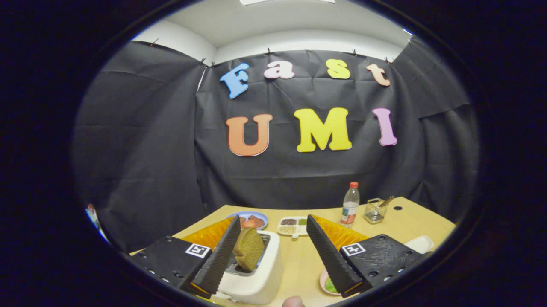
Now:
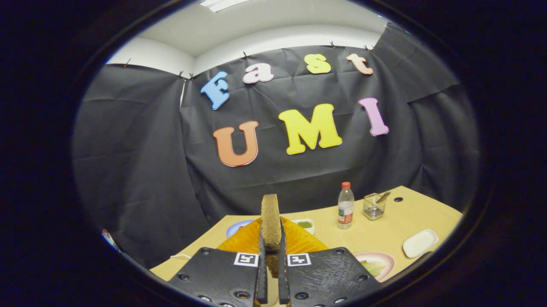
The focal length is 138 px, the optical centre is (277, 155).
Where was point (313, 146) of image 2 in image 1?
[323, 147]
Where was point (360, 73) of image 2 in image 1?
[377, 84]
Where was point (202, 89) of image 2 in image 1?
[222, 78]
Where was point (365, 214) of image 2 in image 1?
[366, 218]
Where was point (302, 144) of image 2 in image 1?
[313, 143]
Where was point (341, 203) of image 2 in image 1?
[346, 203]
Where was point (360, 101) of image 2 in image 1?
[373, 110]
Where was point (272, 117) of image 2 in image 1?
[287, 113]
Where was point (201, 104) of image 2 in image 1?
[218, 91]
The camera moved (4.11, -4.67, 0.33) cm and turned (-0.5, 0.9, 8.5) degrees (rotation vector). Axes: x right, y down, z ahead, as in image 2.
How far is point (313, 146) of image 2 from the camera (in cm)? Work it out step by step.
In image 1: (323, 147)
Lens distortion: small
Corrected for the turn = (323, 147) rotated by (0.5, -0.9, -8.5) degrees = (319, 139)
Parallax in y = 139 - 146 = -7 px, too small to triangulate
Depth by eye: about 83.5 cm
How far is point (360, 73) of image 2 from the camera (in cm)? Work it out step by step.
In image 1: (377, 84)
Lens distortion: too large to triangulate
Depth by eye: about 73.7 cm
